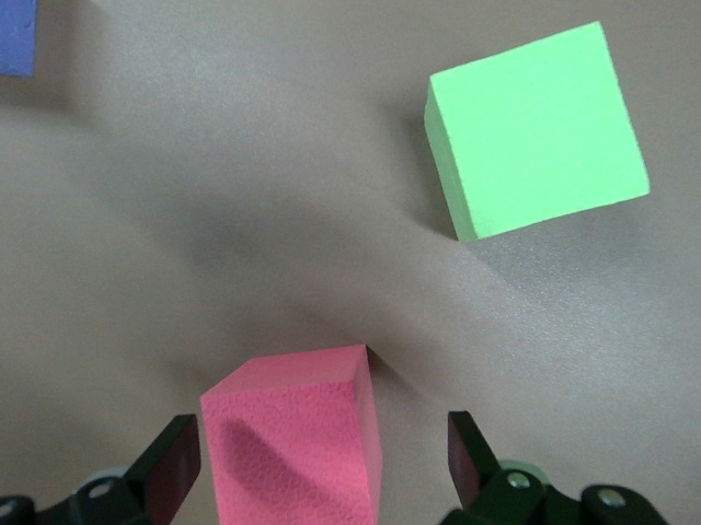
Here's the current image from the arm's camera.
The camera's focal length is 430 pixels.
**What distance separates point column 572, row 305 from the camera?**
7.8 in

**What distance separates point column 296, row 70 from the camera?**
8.3 in

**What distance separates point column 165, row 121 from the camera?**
8.7 in

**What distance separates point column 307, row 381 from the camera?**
6.2 in

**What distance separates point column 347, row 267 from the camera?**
8.3 in

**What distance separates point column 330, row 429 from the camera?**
6.0 in

